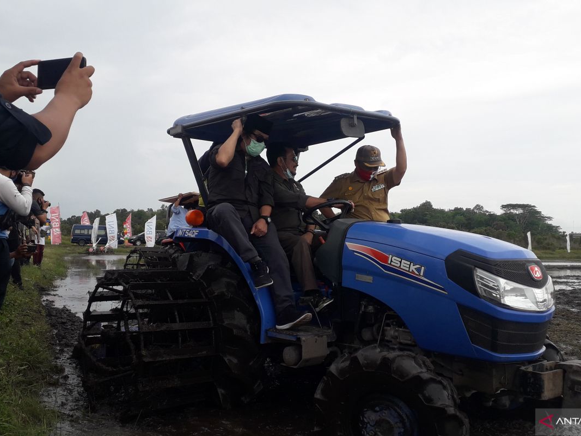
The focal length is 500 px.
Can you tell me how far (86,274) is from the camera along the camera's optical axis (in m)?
14.7

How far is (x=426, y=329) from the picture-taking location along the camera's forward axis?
120 inches

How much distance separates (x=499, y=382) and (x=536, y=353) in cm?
32

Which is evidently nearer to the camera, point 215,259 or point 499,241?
point 499,241

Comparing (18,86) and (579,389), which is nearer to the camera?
(18,86)

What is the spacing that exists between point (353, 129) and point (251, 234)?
1144mm

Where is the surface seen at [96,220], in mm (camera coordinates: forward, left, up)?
(28818, 11027, -169)

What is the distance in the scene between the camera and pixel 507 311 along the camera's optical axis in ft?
9.41

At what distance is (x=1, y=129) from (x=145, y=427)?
9.12 feet

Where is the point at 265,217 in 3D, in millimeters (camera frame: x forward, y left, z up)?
(3931, 195, 2)

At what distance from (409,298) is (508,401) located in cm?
95

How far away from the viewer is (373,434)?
2.88 m

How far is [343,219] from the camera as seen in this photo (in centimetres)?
377

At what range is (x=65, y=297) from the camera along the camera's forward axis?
31.5ft

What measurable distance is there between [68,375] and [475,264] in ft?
12.5

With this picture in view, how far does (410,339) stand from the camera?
3.18 meters

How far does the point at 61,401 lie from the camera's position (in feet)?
13.3

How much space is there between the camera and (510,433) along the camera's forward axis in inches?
134

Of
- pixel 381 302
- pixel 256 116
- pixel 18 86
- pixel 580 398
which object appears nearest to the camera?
pixel 18 86

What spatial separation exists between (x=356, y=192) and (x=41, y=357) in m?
3.32

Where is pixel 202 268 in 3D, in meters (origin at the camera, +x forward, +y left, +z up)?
(3.94, 0.69, -0.39)

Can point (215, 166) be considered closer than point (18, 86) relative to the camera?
No

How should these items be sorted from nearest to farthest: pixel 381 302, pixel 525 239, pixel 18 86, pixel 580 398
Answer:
pixel 18 86
pixel 580 398
pixel 381 302
pixel 525 239
